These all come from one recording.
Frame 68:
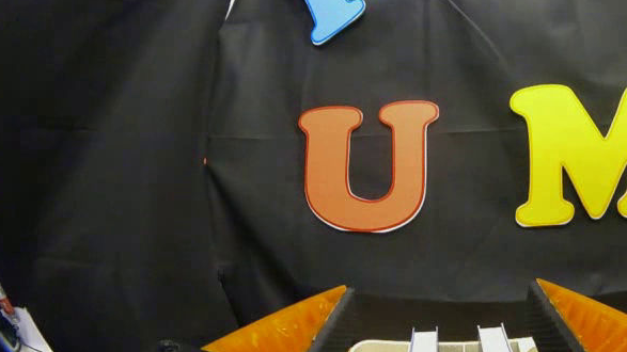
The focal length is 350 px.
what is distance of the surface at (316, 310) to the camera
roughly 0.144 m

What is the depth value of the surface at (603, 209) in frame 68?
roughly 0.458 m

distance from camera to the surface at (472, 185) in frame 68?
roughly 0.616 m

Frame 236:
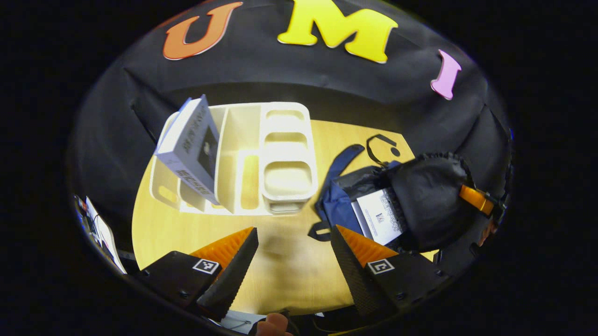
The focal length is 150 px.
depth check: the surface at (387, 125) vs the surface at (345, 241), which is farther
the surface at (387, 125)

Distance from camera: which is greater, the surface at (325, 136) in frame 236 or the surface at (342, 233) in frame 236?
the surface at (325, 136) in frame 236

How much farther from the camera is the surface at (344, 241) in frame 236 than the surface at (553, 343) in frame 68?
0.027 m

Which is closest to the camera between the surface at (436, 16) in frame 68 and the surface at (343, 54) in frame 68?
the surface at (436, 16) in frame 68

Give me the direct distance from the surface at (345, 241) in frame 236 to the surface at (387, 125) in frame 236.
roughly 0.641 m

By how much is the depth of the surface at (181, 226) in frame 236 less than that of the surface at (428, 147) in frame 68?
0.369 m

